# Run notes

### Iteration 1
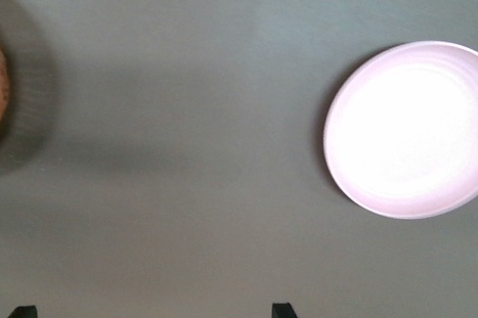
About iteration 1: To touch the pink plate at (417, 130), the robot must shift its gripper 28.0cm right, 6.8cm up and 28.8cm forward.

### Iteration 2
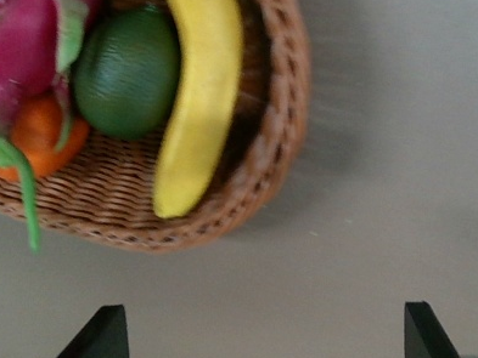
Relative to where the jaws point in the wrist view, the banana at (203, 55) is 9.7cm up.

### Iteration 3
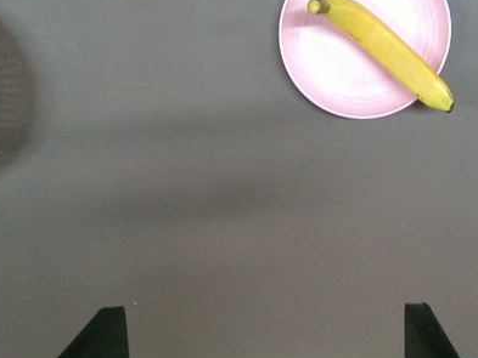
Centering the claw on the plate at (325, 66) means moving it 4.8cm right and 10.3cm up.
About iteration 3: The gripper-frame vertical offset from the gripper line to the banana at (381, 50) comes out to 11.8cm up.
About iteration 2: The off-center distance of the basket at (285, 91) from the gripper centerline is 0.5cm right.
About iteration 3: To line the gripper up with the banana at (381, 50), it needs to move 10.7cm right.
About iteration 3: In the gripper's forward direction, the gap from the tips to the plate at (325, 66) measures 41.3cm.
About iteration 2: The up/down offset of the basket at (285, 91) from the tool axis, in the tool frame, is 7.6cm up.
